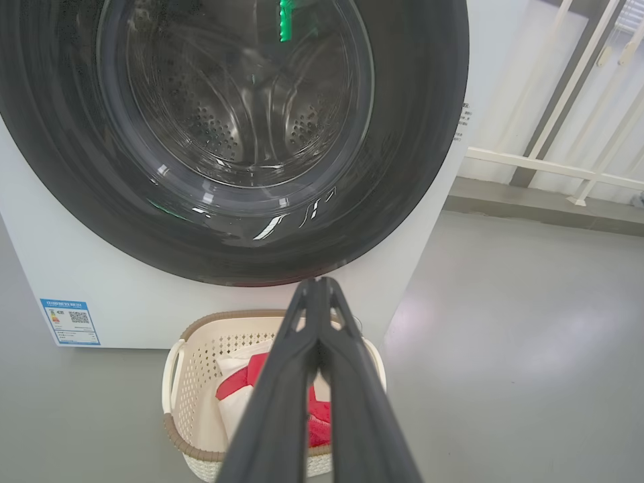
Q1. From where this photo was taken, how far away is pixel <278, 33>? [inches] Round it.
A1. Around 14 in

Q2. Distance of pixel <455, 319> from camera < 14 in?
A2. Nope

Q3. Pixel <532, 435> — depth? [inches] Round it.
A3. Around 23 in

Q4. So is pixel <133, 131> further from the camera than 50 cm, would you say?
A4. Nope

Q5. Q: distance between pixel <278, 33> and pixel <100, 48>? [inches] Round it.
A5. Around 7 in

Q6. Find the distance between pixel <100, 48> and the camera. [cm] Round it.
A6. Around 32 cm

